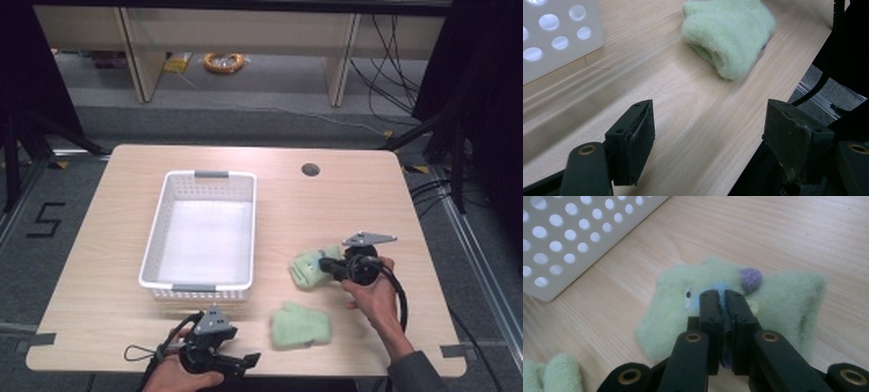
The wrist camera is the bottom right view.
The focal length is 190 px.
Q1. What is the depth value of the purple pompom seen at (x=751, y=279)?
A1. 12.5 centimeters

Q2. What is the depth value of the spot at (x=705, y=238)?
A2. 18.6 centimeters

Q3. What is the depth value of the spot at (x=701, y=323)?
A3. 7.6 centimeters

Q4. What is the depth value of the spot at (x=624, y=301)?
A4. 16.7 centimeters

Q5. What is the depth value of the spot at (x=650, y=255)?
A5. 19.0 centimeters

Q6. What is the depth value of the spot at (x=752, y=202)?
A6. 19.9 centimeters

